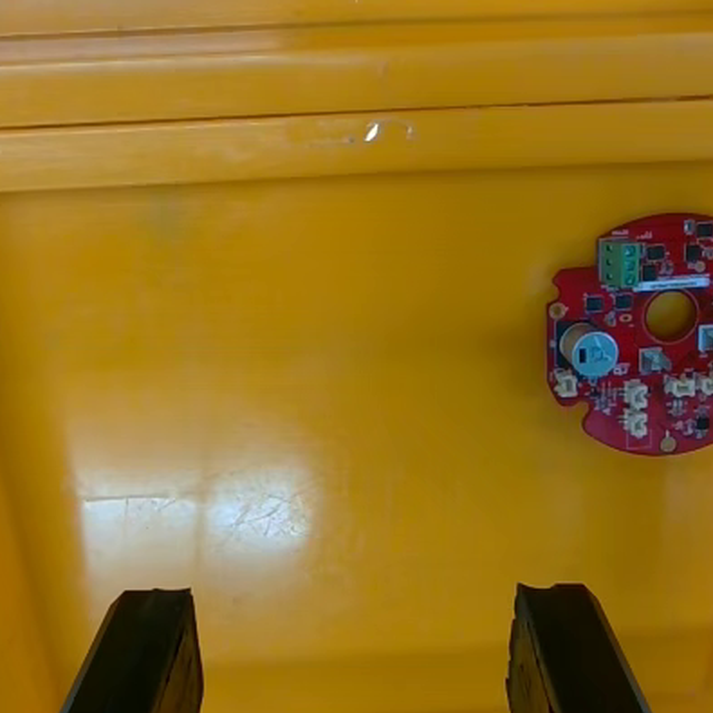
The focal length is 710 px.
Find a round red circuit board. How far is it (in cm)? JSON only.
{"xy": [672, 333], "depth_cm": 26.1}
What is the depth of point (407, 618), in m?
0.308
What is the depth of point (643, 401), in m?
0.256
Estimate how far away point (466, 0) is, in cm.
22.4
